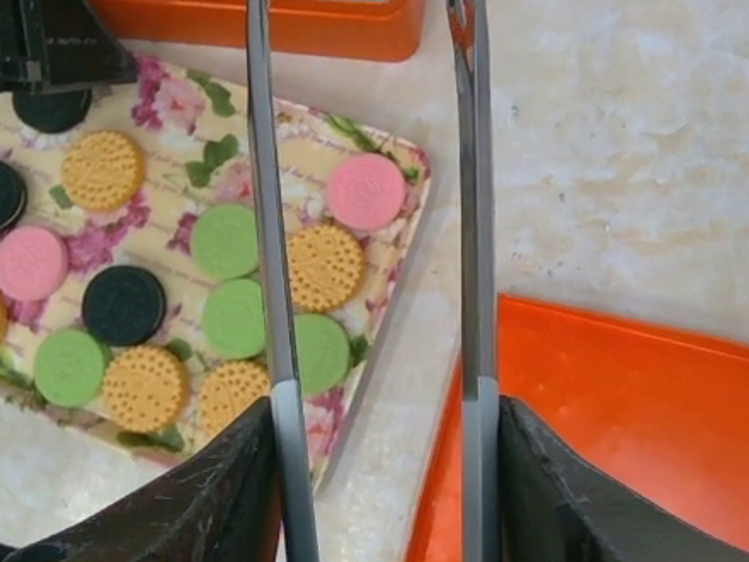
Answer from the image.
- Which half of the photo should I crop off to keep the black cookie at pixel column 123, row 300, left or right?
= right
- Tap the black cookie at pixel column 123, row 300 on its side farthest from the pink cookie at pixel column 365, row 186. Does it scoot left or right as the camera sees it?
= right
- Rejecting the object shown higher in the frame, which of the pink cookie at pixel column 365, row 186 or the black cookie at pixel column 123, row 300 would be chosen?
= the black cookie
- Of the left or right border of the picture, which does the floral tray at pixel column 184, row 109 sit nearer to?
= left
